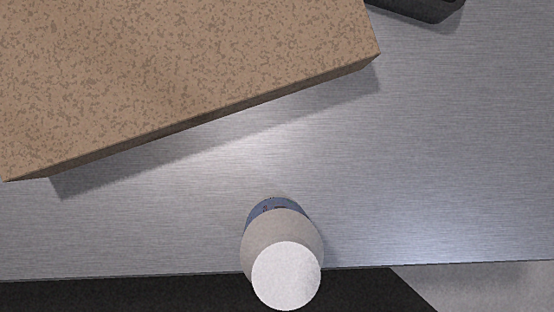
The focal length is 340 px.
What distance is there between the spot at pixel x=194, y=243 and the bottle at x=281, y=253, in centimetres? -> 12.2
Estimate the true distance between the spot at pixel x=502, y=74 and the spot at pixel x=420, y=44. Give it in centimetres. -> 6.6
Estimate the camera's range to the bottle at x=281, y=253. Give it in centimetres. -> 14.8
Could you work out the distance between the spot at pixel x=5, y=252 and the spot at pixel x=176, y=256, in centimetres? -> 12.0
